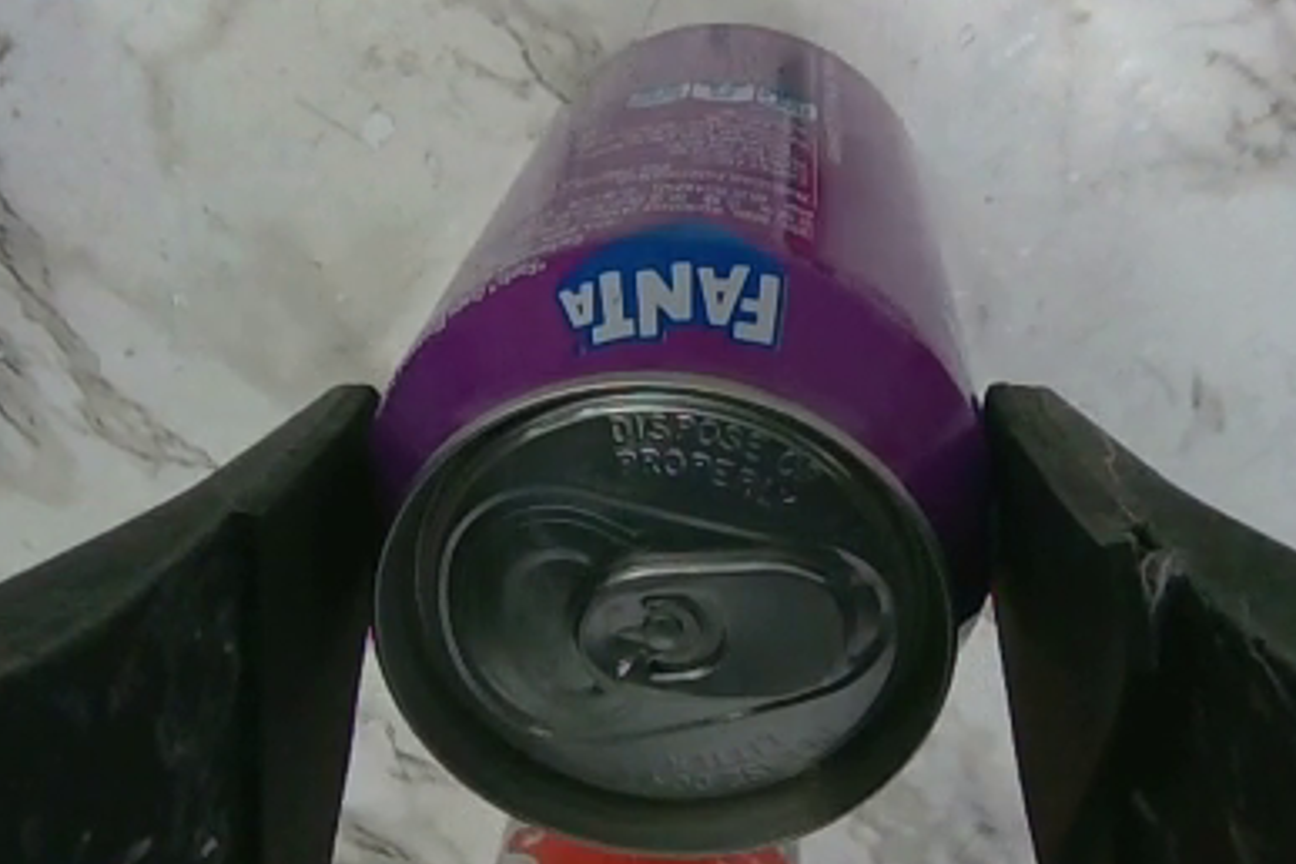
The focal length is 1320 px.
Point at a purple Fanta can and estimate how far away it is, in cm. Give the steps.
Position in the image: (681, 430)
Opposite edges: (376, 440), (979, 440)
Apparent size = 979 - 376 = 603 px
Actual size ~ 5.7 cm
Depth = focal length * actual size / apparent size = 1320 * 5.7 / 603 = 12.5 cm
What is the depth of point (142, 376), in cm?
28.2
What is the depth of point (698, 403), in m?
0.114
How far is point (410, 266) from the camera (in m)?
0.273
